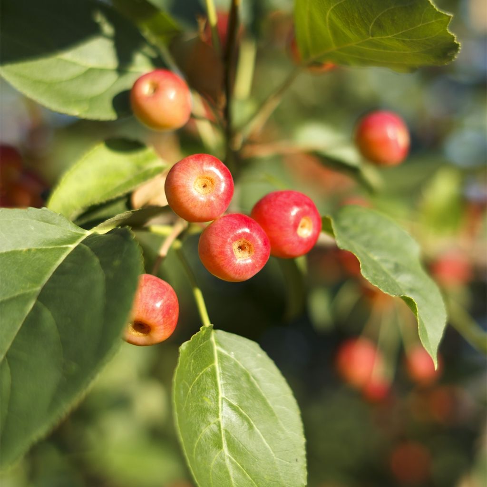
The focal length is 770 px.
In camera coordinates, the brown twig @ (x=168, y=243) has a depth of eighteen centimetres.
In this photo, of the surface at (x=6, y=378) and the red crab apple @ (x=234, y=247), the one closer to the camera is the surface at (x=6, y=378).
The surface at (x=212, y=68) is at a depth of twenty centimetres.
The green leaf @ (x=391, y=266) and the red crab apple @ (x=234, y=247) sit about four centimetres from each other.
